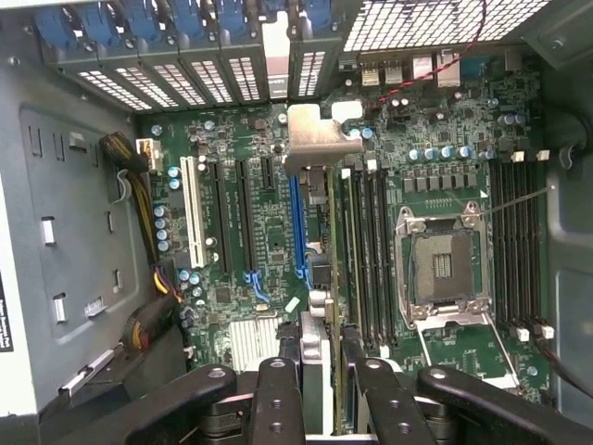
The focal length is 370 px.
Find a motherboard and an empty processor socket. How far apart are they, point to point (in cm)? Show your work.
Motherboard: pixel (269, 241), depth ≈ 29.6 cm
Empty processor socket: pixel (442, 268), depth ≈ 30.1 cm
Gap across the image ≈ 14.4 cm
Depth gap = 30.1 − 29.6 = 0.5 cm
Distance = √(gap across the image² + depth gap²) = √(14.4² + 0.5²) = 14.4 cm
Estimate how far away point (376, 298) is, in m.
0.300
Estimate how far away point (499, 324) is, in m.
0.301
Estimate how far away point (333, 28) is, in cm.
18.0
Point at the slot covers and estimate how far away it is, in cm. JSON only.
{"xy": [176, 80], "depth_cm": 21.8}
